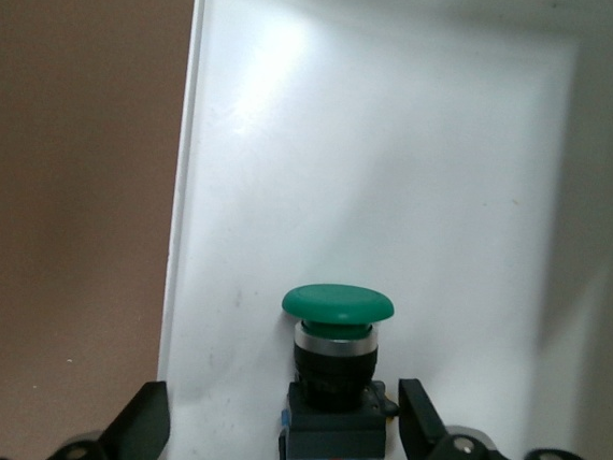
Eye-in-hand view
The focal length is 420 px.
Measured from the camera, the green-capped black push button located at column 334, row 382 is 13 cm away.
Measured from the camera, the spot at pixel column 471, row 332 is 17 cm away.
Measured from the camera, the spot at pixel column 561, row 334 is 17 cm away.
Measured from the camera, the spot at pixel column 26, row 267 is 24 cm away.
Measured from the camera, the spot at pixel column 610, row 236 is 17 cm away.
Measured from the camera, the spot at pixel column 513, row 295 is 17 cm away.
